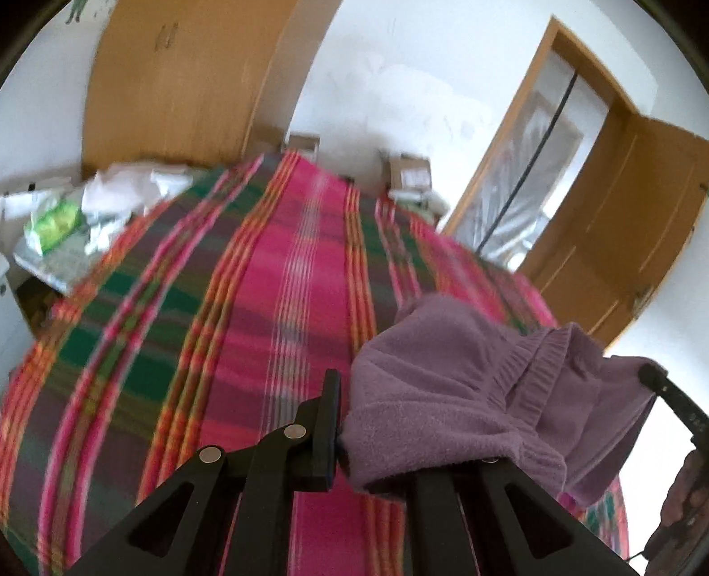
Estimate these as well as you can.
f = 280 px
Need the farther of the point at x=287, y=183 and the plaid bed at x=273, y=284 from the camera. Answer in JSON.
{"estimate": "point at x=287, y=183"}
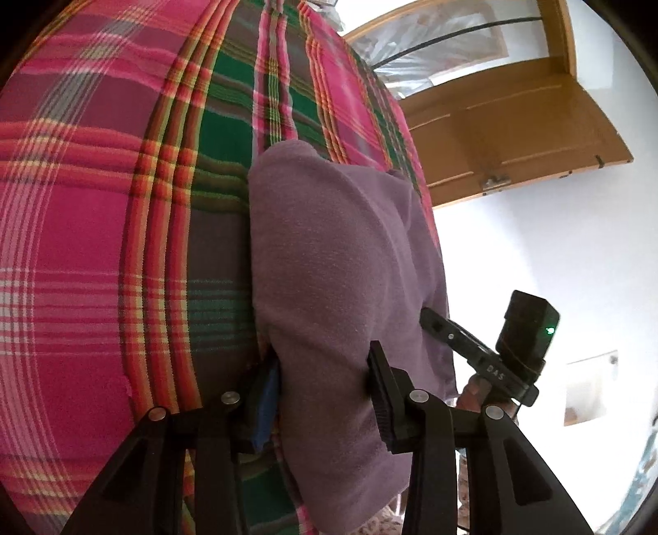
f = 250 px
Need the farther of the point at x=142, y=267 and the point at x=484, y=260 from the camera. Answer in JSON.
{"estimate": "point at x=484, y=260"}
